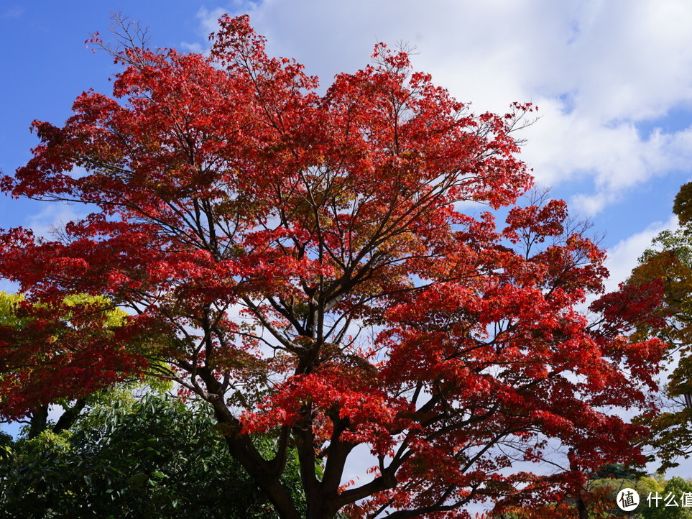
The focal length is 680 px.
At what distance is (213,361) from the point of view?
36.1 ft

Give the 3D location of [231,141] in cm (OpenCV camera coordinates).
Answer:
(-188, -194, 1110)

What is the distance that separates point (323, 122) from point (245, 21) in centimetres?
209

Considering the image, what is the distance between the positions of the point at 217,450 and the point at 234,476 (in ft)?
2.28

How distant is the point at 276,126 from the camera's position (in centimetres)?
1084

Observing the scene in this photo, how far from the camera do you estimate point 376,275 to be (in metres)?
12.3

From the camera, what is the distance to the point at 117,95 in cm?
1176

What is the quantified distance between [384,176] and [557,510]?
7390 millimetres

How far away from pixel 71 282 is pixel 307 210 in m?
3.96

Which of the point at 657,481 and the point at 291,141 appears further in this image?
the point at 657,481

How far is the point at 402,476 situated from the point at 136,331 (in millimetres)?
4976

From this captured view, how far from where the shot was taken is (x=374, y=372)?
11286 millimetres

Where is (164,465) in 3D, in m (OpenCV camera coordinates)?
(-3.62, 4.10, 13.47)

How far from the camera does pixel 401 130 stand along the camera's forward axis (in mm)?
10908

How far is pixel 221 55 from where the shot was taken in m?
10.8

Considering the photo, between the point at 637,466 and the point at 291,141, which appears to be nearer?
the point at 291,141

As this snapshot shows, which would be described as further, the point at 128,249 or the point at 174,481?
the point at 174,481

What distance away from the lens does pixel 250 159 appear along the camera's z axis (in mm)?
10862

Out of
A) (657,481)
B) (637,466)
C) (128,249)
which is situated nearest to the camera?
(128,249)

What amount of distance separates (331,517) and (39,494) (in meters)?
4.93

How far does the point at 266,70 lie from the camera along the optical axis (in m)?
10.9

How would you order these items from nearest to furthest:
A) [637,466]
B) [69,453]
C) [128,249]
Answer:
[128,249], [69,453], [637,466]

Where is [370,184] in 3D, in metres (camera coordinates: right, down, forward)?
(0.40, -1.23, 11.05)
